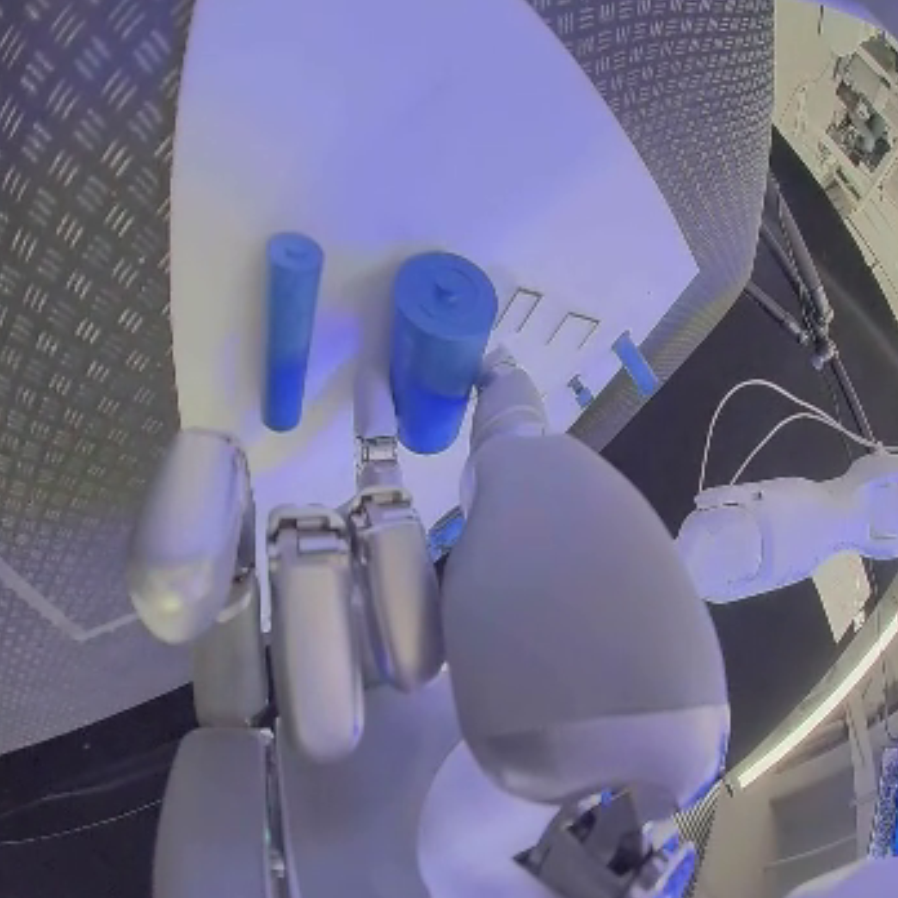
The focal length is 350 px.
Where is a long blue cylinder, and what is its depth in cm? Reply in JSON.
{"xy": [298, 261], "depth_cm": 7.1}
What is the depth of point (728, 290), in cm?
41.8
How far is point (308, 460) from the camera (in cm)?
15.1
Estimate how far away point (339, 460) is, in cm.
16.6
